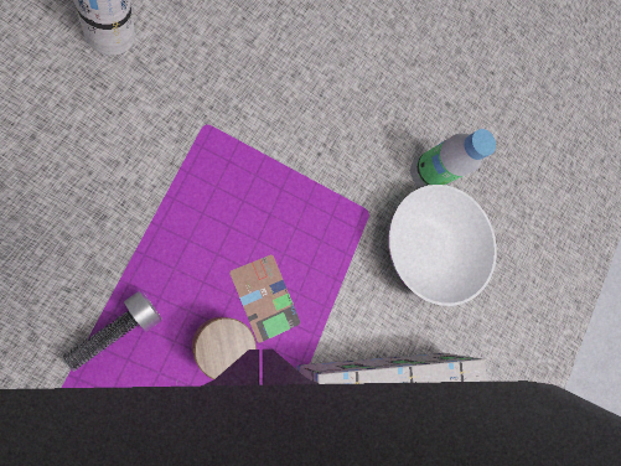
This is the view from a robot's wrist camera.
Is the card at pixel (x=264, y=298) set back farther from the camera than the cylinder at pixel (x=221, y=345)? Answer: Yes
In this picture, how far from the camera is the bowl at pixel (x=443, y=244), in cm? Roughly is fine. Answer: It's about 55 cm away.
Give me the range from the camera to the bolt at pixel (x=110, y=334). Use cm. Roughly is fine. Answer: 39 cm from the camera.
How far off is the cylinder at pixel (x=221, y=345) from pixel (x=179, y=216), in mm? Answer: Best guess: 150 mm.
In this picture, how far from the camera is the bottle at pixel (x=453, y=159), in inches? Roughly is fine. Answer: Looks like 19 in.
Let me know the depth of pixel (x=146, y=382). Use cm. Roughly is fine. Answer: About 42 cm from the camera.
